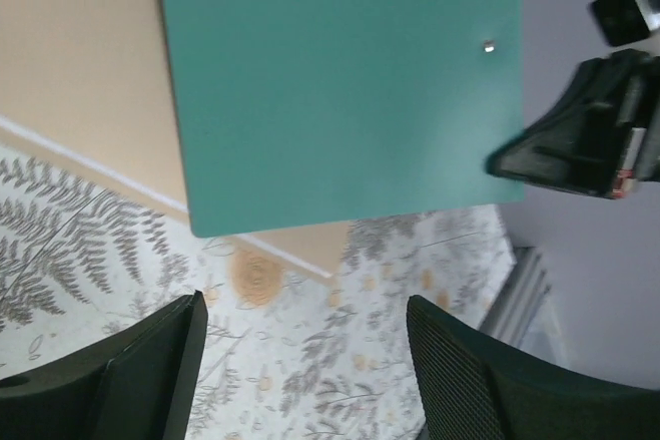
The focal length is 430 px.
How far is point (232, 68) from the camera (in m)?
0.271
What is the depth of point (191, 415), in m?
0.264
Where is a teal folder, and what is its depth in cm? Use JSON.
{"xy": [350, 97], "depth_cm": 28.8}
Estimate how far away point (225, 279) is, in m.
0.287
